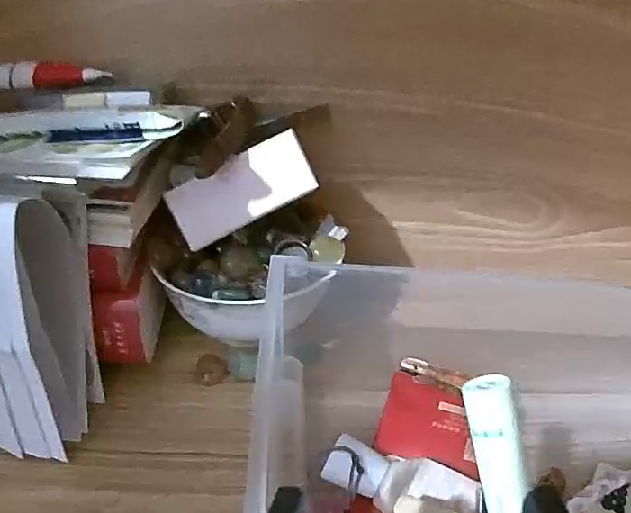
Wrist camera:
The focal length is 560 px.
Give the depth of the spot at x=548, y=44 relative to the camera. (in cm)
31.1 centimeters
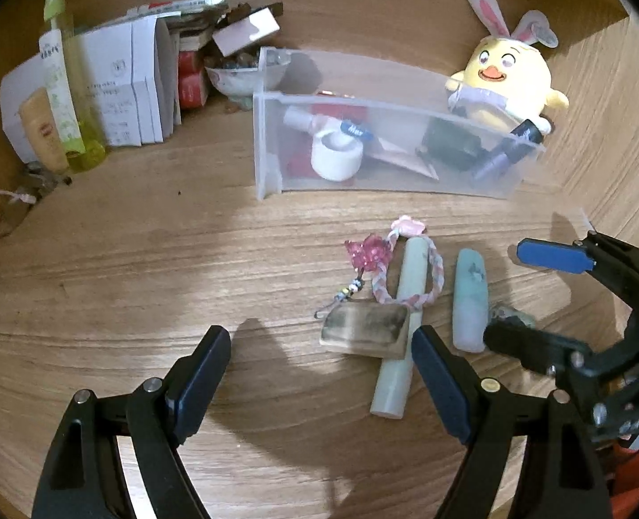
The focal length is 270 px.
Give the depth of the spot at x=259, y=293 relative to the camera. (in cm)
14.5 centimeters
